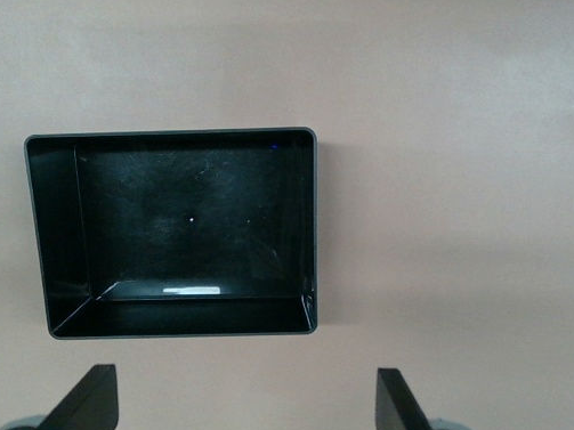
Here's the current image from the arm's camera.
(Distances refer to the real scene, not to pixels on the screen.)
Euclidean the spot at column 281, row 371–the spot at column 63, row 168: 40.7 centimeters
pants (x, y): Not in view
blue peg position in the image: Not found
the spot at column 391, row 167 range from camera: 59.3 centimeters
